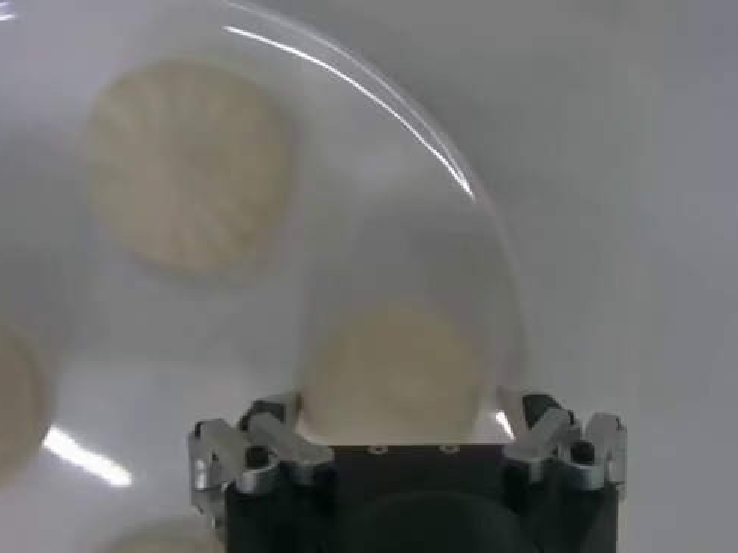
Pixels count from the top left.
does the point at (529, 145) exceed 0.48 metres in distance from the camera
no
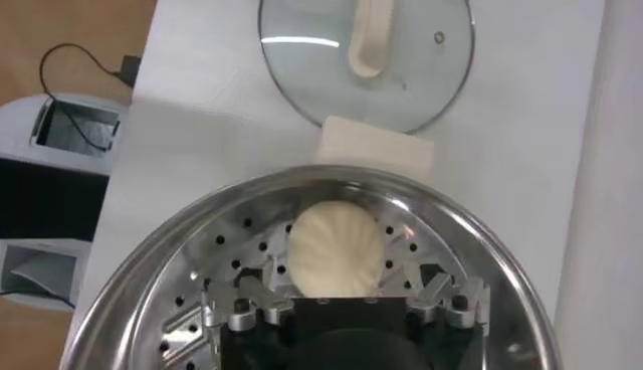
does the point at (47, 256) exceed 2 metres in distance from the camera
no
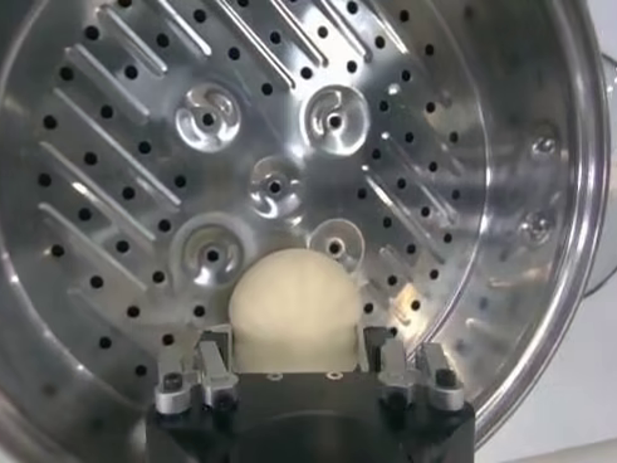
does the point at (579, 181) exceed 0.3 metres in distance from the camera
no
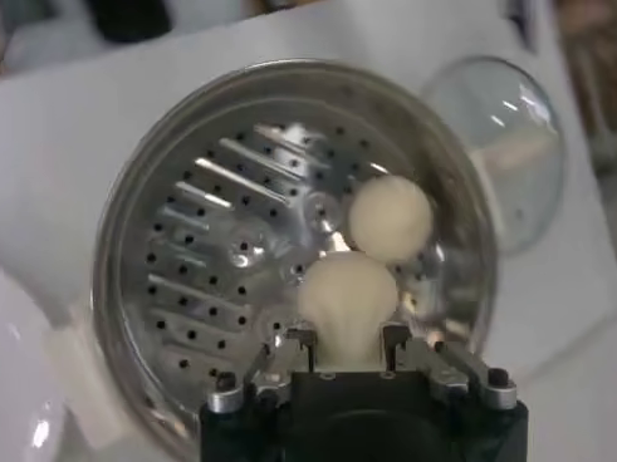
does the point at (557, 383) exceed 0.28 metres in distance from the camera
yes
